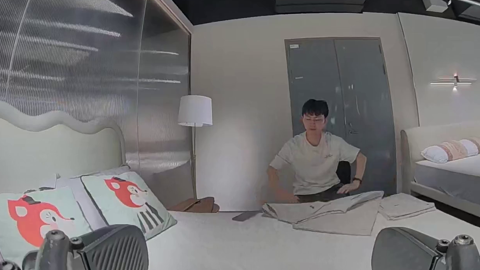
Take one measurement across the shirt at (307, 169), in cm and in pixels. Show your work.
True size ~ 50.6 cm
Edges: (293, 188), (333, 135)
Size in the image = sqrt((333 - 293)**2 + (188 - 135)**2) = 66 px
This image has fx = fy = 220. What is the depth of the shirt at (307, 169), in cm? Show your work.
Distance from the camera = focal length * true size / size in the image = 220 * 50.6 / 66 = 168.7 cm
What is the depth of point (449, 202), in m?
1.649
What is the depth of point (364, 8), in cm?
292.1
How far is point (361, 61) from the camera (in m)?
2.865
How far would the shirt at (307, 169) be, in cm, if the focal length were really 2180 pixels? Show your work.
Distance from the camera = focal length * true size / size in the image = 2180 * 50.6 / 66 = 1671.3 cm
